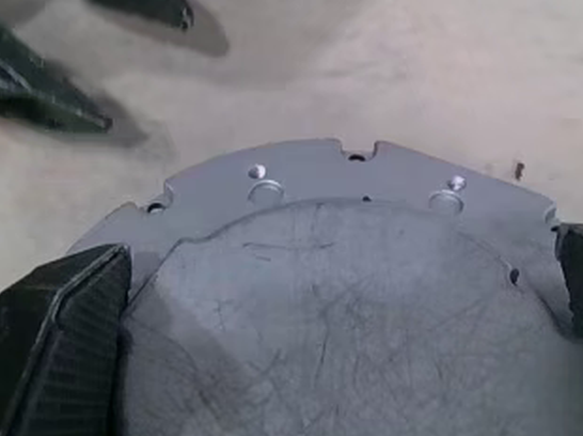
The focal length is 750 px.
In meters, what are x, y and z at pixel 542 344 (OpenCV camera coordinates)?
(0.032, 0.016, 0.095)

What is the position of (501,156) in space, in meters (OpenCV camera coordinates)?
(0.050, -0.015, 0.177)

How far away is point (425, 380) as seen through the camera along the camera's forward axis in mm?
93

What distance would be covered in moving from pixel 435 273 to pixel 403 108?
0.320 ft

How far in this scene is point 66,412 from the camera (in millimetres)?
75

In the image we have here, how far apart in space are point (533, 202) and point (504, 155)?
66 mm

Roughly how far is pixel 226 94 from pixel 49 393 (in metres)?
0.143

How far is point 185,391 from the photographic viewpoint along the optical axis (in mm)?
93

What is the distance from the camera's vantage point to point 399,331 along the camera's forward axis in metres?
0.097

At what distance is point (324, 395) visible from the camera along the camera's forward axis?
0.302 feet

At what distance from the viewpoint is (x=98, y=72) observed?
213mm

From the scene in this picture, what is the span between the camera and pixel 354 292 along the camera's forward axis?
10.2cm

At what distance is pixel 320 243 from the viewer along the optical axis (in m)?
0.107

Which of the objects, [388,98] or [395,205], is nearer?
[395,205]

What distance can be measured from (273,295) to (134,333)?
0.063 feet

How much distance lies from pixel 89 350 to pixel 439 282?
0.154 ft

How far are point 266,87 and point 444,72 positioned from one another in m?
0.048

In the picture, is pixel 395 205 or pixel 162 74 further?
pixel 162 74

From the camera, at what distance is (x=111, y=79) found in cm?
21.1

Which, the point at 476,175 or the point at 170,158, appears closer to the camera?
the point at 476,175

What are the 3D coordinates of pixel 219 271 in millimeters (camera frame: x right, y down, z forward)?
(-10, 8, 105)
